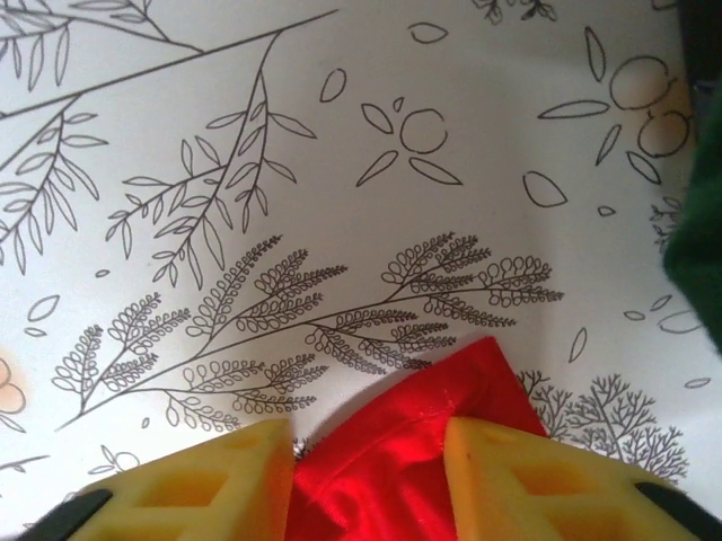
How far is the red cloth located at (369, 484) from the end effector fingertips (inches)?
0.4 inches
